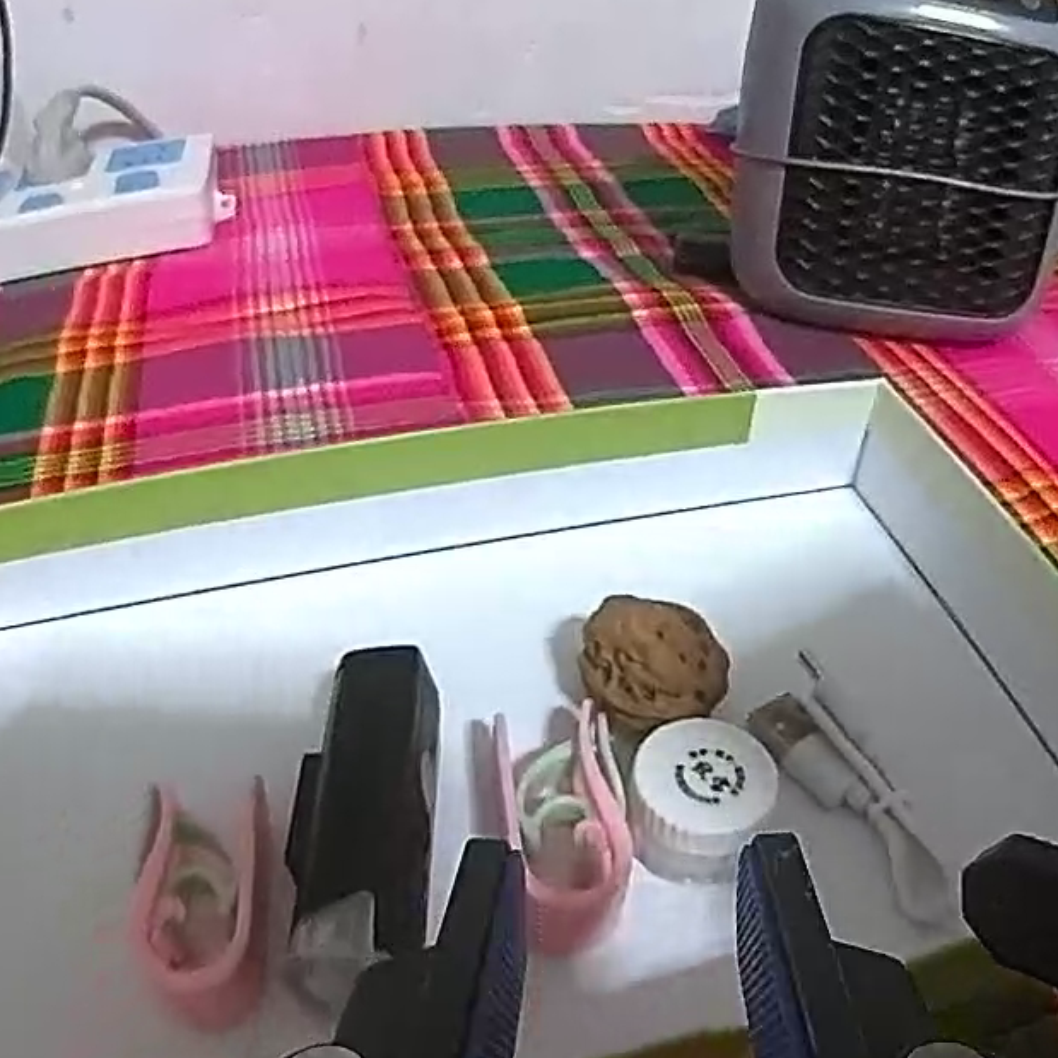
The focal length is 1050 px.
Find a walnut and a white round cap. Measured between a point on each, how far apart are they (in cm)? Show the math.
Walnut: pixel (657, 650), depth ≈ 20.2 cm
White round cap: pixel (699, 800), depth ≈ 18.6 cm
Offset in the image plane ≈ 2.7 cm
Depth offset = 20.2 − 18.6 = 1.6 cm
Straight-line distance = √(offset in the image plane² + depth offset²) = √(2.7² + 1.6²) = 3.1 cm
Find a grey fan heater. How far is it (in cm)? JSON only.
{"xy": [910, 123], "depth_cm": 30.5}
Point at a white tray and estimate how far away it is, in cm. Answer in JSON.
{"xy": [81, 619], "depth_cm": 22.7}
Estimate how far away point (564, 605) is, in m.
0.245
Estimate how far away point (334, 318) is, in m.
0.343
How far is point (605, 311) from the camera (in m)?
0.356
